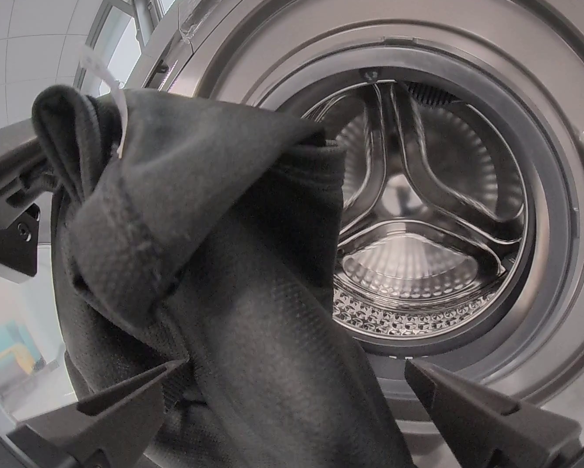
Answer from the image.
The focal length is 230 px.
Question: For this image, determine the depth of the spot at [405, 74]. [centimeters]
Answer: 12.4

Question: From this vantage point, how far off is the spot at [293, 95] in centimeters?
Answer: 16.4

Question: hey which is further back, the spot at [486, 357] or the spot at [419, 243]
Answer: spot at [419, 243]

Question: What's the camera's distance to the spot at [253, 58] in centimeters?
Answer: 17.6

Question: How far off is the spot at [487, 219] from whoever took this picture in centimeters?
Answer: 33.2

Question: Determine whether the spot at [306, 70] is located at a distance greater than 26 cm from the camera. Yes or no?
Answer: No.

